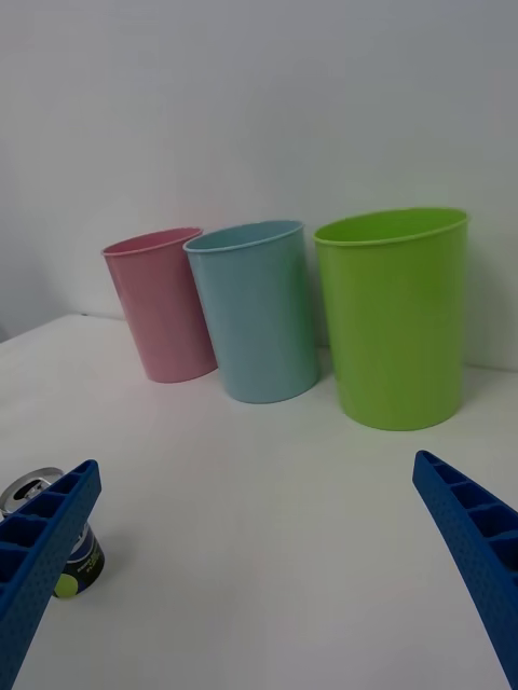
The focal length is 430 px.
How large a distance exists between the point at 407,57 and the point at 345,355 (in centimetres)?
34.0

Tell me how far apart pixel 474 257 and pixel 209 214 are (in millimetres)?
434

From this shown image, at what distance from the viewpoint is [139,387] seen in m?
0.713

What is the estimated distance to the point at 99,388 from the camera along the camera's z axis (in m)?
0.737

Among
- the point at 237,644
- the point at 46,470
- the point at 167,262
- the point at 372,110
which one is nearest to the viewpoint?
the point at 237,644

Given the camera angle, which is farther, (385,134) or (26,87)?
(26,87)

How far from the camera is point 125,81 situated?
72.3 cm

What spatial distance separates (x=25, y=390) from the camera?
0.785 m

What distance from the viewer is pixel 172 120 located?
0.702m

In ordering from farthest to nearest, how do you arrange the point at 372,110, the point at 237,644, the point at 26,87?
1. the point at 26,87
2. the point at 372,110
3. the point at 237,644

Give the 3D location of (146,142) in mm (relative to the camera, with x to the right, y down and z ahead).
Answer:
(-195, -370, 757)

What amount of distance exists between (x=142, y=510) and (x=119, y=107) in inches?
27.27

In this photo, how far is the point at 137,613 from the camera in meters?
0.342

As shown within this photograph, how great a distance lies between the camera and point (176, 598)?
348 millimetres

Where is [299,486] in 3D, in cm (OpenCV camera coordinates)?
(4.7, 14.4, 44.0)

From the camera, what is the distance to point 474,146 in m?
0.469

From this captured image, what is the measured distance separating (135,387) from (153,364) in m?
0.053

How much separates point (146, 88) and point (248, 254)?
1.378 ft

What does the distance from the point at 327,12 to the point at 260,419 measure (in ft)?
1.653

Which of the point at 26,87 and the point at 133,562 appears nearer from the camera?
the point at 133,562

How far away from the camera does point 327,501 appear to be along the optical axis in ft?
1.361

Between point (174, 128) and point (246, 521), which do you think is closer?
point (246, 521)

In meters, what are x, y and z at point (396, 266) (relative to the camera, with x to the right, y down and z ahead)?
(0.136, -0.078, 0.406)
